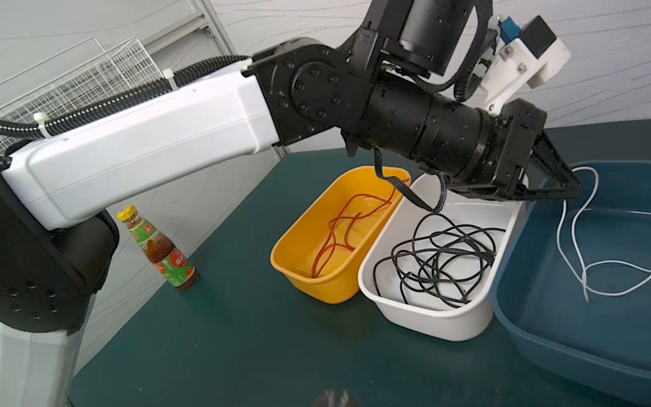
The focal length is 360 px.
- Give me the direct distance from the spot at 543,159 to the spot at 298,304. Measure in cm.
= 39.3
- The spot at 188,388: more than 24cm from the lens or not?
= Yep.
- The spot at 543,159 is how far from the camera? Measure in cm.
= 29.7
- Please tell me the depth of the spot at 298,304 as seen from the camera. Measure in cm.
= 56.3
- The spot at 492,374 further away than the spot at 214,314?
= Nope.
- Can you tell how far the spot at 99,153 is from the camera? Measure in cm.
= 24.9
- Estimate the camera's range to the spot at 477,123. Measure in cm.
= 28.2
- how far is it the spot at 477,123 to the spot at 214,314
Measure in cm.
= 53.6
